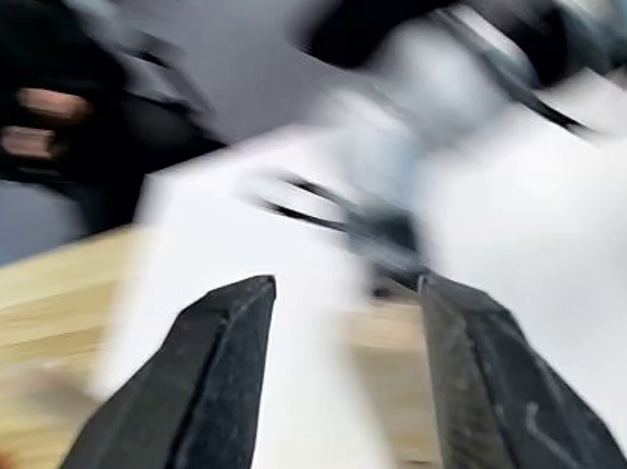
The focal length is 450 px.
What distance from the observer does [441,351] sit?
0.08m

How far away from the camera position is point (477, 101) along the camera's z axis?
0.26 m

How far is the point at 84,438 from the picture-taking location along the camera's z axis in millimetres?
58

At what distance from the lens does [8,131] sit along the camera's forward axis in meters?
0.95

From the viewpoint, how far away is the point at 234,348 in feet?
0.24

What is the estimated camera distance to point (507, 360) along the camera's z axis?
0.06 metres

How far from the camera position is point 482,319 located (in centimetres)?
7.0

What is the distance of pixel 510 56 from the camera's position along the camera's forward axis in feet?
0.85
